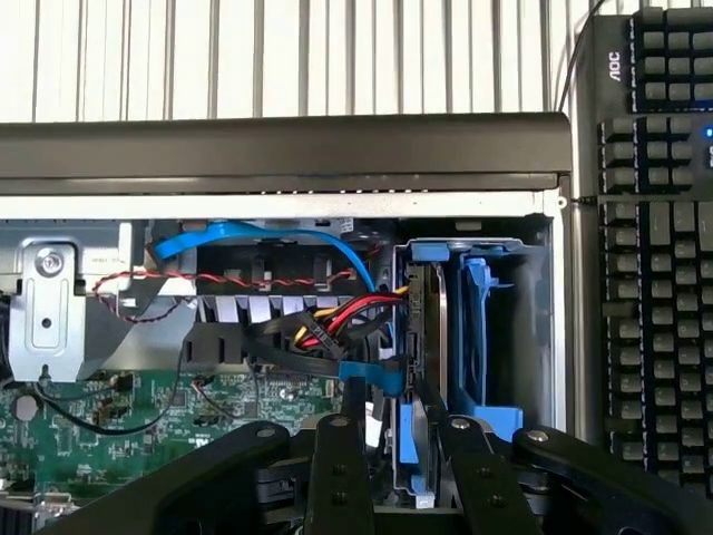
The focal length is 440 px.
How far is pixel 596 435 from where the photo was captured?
33.4 cm

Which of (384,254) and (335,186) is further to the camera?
(384,254)

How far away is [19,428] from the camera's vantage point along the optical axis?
1.164 feet

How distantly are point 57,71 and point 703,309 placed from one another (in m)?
0.567

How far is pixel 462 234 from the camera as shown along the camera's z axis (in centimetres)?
20.2

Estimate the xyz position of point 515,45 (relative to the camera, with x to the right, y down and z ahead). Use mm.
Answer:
(136, -194, 371)

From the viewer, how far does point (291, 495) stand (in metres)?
0.100

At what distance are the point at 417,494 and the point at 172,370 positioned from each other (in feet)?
0.774

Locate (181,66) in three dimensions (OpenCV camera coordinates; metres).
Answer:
(-0.155, -0.182, 0.384)

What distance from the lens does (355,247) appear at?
0.251 meters

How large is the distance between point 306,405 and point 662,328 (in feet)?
0.888

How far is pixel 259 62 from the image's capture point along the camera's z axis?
1.253 ft

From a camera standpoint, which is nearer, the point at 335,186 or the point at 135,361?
the point at 335,186

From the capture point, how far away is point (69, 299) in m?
0.270

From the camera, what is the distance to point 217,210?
19.5 cm

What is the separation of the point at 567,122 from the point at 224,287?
0.201 metres

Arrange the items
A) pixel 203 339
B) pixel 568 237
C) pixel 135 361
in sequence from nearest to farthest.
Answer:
pixel 568 237 → pixel 203 339 → pixel 135 361

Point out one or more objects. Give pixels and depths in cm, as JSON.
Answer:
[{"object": "disk", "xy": [429, 323], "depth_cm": 20.6}, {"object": "black keyboard", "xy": [657, 223], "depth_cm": 31.4}]
